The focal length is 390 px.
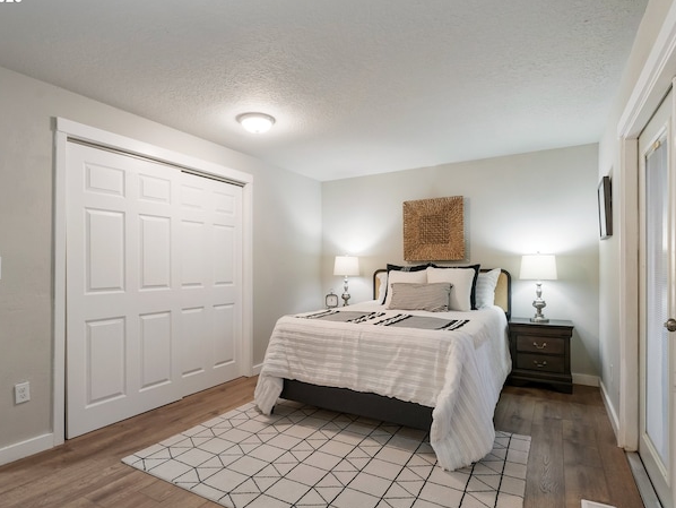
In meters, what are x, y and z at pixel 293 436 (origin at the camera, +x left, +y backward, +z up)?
(0.31, -2.66, -1.26)

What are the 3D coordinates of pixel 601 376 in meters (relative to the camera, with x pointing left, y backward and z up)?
(-2.44, -3.62, -1.13)

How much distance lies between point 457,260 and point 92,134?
148 inches

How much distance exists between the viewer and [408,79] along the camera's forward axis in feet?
8.42

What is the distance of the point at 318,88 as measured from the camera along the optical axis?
269cm

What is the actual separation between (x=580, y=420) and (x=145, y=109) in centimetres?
409

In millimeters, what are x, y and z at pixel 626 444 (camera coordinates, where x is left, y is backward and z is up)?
(-1789, -2415, -1178)

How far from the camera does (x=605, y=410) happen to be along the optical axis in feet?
10.2

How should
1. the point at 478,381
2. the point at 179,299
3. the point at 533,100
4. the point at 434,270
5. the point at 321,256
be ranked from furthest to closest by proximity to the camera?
the point at 321,256, the point at 434,270, the point at 179,299, the point at 533,100, the point at 478,381

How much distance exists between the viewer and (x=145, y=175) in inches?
127

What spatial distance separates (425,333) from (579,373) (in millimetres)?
2383

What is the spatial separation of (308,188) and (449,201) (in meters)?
1.87

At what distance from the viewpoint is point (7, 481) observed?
2.11 meters

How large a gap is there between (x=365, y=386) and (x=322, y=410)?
730 mm

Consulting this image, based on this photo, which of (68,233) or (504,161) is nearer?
(68,233)

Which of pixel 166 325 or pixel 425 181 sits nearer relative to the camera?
pixel 166 325

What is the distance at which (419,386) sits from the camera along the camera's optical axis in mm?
2438

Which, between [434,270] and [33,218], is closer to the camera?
[33,218]

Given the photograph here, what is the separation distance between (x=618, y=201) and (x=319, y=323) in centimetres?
221

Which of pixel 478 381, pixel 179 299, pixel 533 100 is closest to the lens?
pixel 478 381

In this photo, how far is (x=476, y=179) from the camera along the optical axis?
449 centimetres

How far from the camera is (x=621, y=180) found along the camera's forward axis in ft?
8.18

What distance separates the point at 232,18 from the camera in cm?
193
